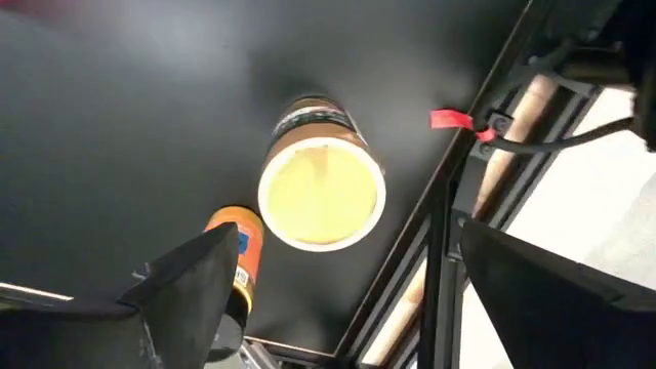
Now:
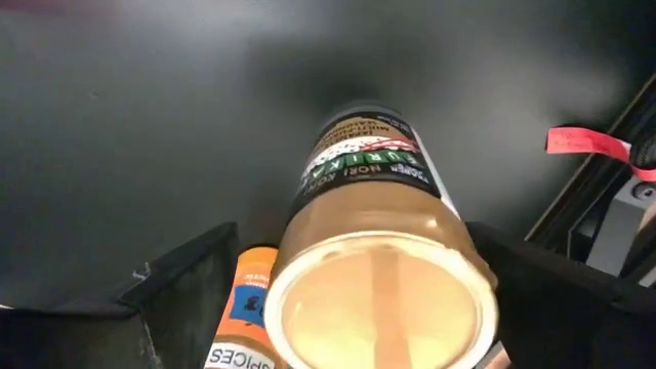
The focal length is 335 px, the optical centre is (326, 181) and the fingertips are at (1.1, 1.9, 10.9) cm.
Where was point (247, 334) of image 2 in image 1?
[242, 263]
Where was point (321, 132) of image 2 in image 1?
[283, 113]
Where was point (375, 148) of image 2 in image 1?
[319, 111]
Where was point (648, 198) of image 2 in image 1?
[487, 153]
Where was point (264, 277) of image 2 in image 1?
[248, 228]
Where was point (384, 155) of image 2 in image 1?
[324, 113]
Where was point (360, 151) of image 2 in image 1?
[310, 112]
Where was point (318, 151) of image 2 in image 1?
[283, 117]
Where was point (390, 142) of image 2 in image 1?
[328, 109]
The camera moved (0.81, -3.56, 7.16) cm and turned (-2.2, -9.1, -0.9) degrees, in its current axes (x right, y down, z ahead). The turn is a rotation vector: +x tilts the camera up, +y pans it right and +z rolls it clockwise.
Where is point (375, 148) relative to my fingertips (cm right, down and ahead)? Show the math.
Same point in image 1: (319, 111)
Lens distortion: small
Without the rotation = (319, 111) rotated by (2.2, 9.1, 0.9) degrees = (374, 97)
Shift in y = 97 - 148 = -51 px
Pixels from centre = 97 - 181 = -84 px
Depth = (focal length * move down - pixels from centre * move ahead) / shift = (335 * (-3.56) - (-84) * 7.16) / (-51) = (-1192.6 - (-601.44)) / (-51) = -591.16 / (-51) = 11.6 cm
Right of the camera = (x - centre x) * depth / focal length = (375 - 326) * 11.6 / 335 = 1.7 cm
Down from the camera = (y - centre y) * depth / focal length = (148 - 181) * 11.6 / 335 = -1.1 cm
Offset = (right, down, depth) - fingertips = (1.7, -1.1, 11.6) - (1.1, 1.9, 10.9) = (0.6, -3.0, 0.7) cm
Between the fingers? no
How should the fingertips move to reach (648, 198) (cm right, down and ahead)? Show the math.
Same point in image 1: (487, 153)
Lens distortion: small
Without the rotation = (487, 153) rotated by (2.2, 9.1, 0.9) degrees = (560, 140)
Shift in x = 560 - 648 = -88 px
Pixels from centre = 560 - 326 = 234 px
Depth = (focal length * move right - pixels from centre * move ahead) / shift = (335 * 0.81 - 234 * 7.16) / (-88) = (271.35 - 1675.44) / (-88) = -1404.09 / (-88) = 16.0 cm
Right of the camera: about 15.6 cm
Down from the camera: about 0.8 cm
Offset = (right, down, depth) - fingertips = (15.6, 0.8, 16.0) - (1.1, 1.9, 10.9) = (14.5, -1.1, 5.1) cm
Between the fingers? no
